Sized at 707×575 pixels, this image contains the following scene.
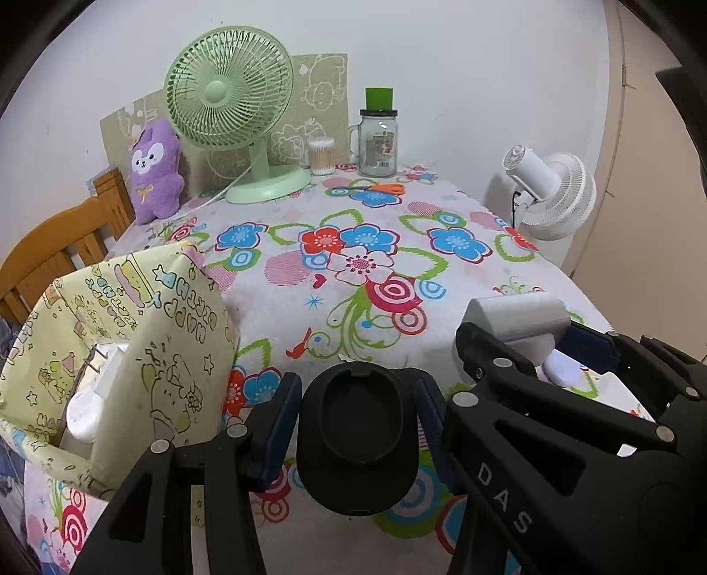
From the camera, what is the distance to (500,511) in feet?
0.13

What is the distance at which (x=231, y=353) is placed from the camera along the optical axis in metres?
0.19

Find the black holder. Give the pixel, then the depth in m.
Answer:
(357,436), 0.101 m

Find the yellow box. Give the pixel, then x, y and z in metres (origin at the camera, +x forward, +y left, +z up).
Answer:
(133, 354), at (0.085, 0.095, -0.019)

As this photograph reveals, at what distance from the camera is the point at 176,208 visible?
0.44 m

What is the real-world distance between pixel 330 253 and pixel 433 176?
0.36 metres

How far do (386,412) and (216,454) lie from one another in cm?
6.9

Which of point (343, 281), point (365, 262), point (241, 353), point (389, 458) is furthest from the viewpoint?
point (365, 262)

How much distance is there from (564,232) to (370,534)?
75.4cm

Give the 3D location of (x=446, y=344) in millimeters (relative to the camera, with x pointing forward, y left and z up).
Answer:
(206, -71, -27)

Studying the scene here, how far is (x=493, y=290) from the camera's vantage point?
0.825ft

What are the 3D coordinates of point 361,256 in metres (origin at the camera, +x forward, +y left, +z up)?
(0.293, -0.005, 0.058)

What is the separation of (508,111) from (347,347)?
2.699 ft

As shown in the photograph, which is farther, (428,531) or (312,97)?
(312,97)

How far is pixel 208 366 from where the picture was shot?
15.1 cm

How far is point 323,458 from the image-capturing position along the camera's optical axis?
9.7 centimetres

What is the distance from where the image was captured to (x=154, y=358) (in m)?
0.10

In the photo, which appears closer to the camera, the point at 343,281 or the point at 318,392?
the point at 318,392

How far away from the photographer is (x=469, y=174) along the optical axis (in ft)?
2.22
